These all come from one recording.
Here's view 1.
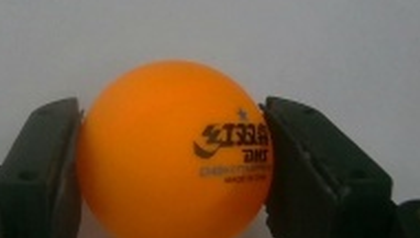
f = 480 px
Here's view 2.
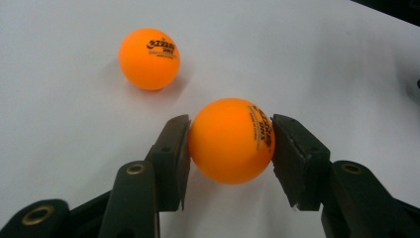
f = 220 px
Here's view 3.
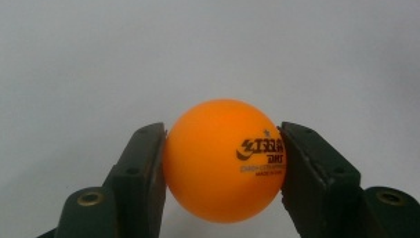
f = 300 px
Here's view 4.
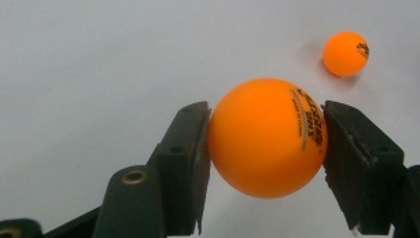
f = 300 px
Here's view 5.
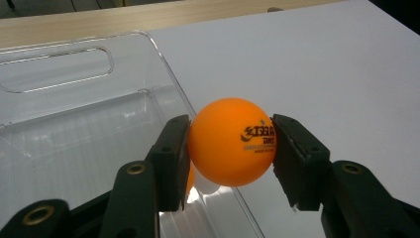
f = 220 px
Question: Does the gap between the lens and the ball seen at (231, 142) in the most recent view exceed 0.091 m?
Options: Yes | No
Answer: No

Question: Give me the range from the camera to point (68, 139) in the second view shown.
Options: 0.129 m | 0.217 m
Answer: 0.129 m

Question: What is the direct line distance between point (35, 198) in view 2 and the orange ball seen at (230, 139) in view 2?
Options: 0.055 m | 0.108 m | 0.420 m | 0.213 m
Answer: 0.108 m

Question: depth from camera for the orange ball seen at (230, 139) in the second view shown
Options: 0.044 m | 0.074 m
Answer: 0.074 m

